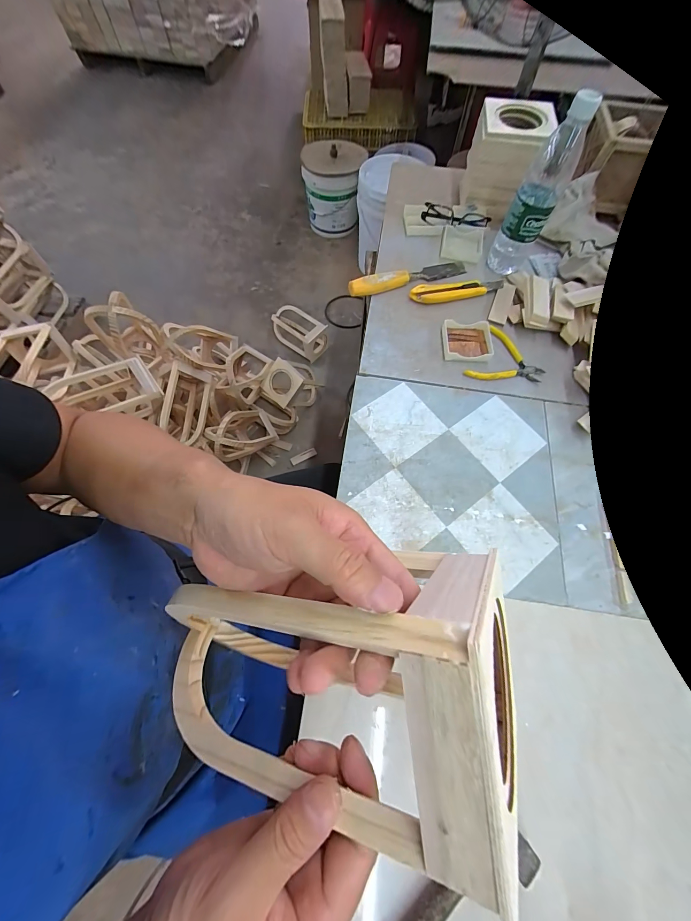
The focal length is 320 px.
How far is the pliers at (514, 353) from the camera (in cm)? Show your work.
Edges: (463, 372), (544, 371)
True size across the view ≈ 13.2 cm
Size in the image = √((544 - 463)² + (372 - 371)²) = 81 px
Depth = focal length · true size / size in the image = 320 · 13.2 / 81 = 52.1 cm
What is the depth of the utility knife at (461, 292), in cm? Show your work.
Edges: (409, 294), (501, 288)
True size across the view ≈ 16.5 cm
Size in the image = √((501 - 409)² + (294 - 288)²) = 92 px
Depth = focal length · true size / size in the image = 320 · 16.5 / 92 = 57.4 cm
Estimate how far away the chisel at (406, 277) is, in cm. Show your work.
Edges: (348, 291), (463, 264)
True size across the view ≈ 21.5 cm
Size in the image = √((463 - 348)² + (291 - 264)²) = 118 px
Depth = focal length · true size / size in the image = 320 · 21.5 / 118 = 58.3 cm
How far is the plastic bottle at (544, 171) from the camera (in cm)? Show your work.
Edges: (597, 91), (495, 274)
True size across the view ≈ 33.8 cm
Size in the image = √((597 - 495)² + (274 - 91)²) = 210 px
Depth = focal length · true size / size in the image = 320 · 33.8 / 210 = 51.5 cm
